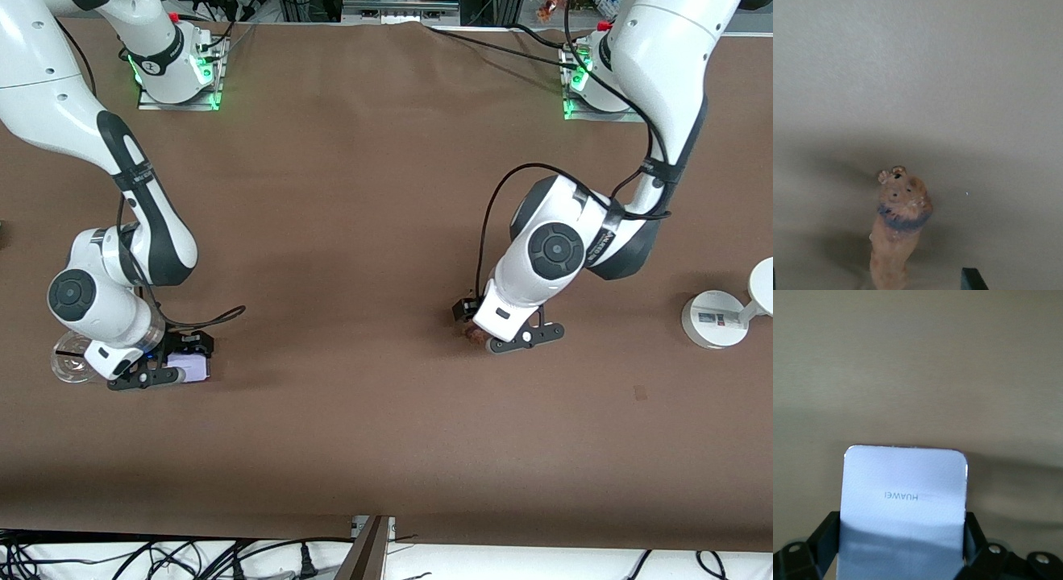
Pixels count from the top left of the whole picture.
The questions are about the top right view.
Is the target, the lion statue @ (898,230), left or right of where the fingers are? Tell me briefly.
Aligning the TCP with the lion statue @ (898,230) requires a shift to the right.
